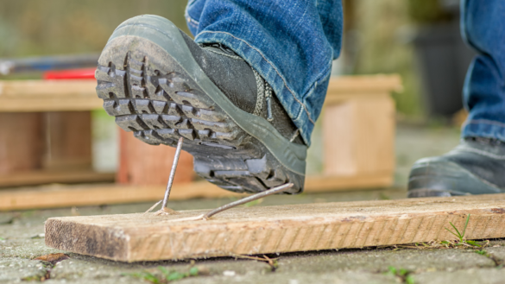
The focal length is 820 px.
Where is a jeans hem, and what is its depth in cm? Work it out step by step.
Position in the image: (268, 76)
Opposite edges: (203, 31), (313, 124)
Span in pixels = sqrt((313 - 203)**2 + (124 - 31)**2) = 144 px
Physical span ~ 17.3 cm
Distance = focal length * physical span / span in pixels = 820 * 17.3 / 144 = 98.5 cm
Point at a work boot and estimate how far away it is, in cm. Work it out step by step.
Position in the image: (200, 106)
Opposite edges: (107, 42), (304, 177)
Span in pixels = sqrt((304 - 107)**2 + (177 - 42)**2) = 239 px
Physical span ~ 26.5 cm
Distance = focal length * physical span / span in pixels = 820 * 26.5 / 239 = 90.9 cm
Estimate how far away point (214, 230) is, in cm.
82.6
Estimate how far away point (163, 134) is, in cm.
92.8
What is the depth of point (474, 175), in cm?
113.4
